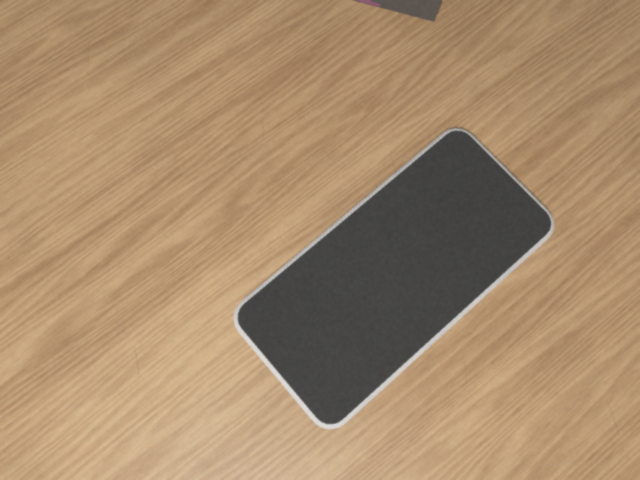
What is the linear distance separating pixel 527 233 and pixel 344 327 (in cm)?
10.4

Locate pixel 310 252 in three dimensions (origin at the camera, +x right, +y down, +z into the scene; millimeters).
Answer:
(-5, 6, 331)

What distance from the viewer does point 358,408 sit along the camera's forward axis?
0.312 meters

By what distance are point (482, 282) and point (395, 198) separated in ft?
0.198

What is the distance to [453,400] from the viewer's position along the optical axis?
32.0 cm

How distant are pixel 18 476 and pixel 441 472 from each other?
197mm

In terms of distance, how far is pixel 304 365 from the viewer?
31.6cm

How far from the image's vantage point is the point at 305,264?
0.329m

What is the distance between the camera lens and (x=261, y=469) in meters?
0.311

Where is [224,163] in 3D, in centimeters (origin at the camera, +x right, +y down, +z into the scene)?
(-5.1, -4.0, 35.2)

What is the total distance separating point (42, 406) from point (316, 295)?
14.1 centimetres

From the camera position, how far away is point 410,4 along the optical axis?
366 millimetres

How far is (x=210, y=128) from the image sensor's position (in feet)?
1.171

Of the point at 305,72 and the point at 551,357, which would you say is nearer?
the point at 551,357

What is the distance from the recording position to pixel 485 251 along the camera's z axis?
1.089ft

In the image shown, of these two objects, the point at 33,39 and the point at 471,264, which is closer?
the point at 471,264

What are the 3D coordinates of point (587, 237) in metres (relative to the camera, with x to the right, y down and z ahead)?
(0.138, -0.001, 0.343)

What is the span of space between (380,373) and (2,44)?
0.273 metres

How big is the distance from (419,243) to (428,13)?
13.3 centimetres

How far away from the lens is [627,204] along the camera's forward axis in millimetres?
348

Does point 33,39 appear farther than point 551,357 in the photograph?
Yes
